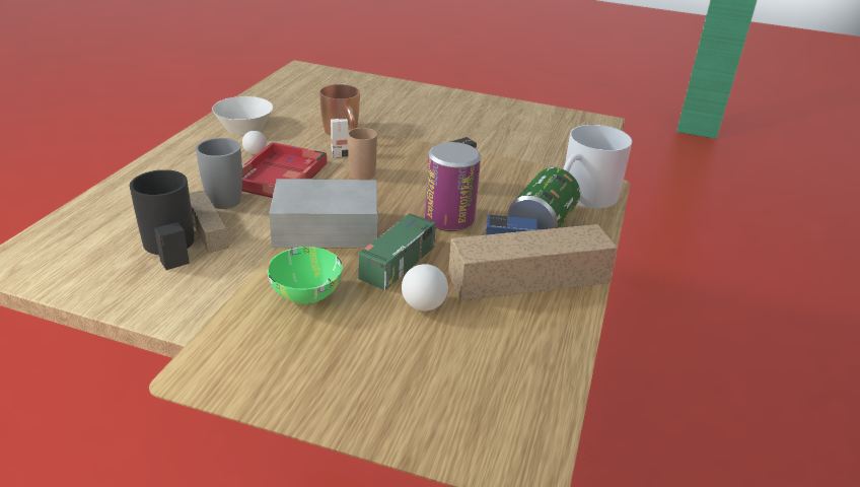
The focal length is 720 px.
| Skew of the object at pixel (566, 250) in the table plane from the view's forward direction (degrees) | 74 |
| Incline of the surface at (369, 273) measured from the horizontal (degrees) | 90 |
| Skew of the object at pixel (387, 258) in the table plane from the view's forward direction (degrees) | 29 |
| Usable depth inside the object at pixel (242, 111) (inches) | 1.3 |
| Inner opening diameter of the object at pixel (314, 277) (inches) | 3.4 |
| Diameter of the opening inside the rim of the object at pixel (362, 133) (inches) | 1.7 |
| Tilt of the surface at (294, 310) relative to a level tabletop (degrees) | 0 |
